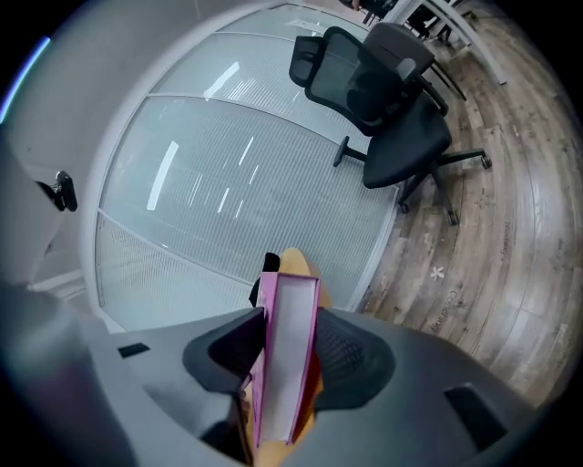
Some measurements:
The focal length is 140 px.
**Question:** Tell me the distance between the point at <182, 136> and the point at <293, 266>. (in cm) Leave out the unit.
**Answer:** 106.9

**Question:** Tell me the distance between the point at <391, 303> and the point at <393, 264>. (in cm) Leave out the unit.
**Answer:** 25.0

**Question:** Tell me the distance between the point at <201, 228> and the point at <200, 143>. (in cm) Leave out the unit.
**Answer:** 53.2

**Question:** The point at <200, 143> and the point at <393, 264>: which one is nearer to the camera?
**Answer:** point at <200, 143>

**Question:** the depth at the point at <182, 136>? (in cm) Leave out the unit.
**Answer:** 63.6

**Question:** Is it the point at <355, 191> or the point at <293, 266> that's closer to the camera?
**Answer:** point at <293, 266>

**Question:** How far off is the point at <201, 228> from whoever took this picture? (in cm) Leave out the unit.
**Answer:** 73.4

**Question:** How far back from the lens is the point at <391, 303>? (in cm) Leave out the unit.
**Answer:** 68.3

